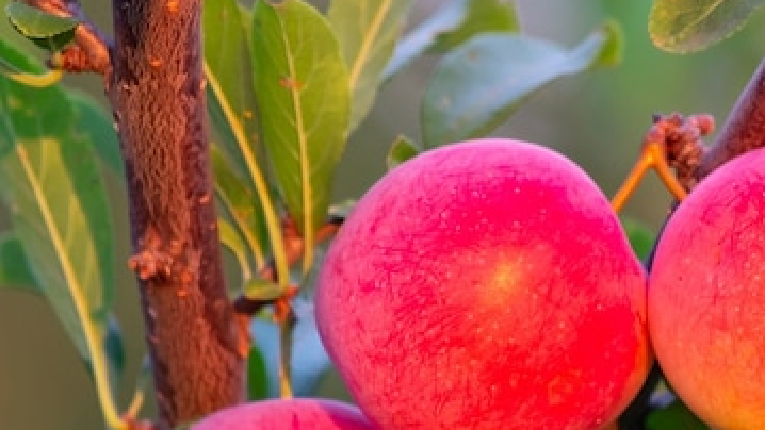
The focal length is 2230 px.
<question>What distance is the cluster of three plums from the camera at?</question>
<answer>0.298 m</answer>
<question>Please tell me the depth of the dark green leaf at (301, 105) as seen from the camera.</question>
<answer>0.332 m</answer>
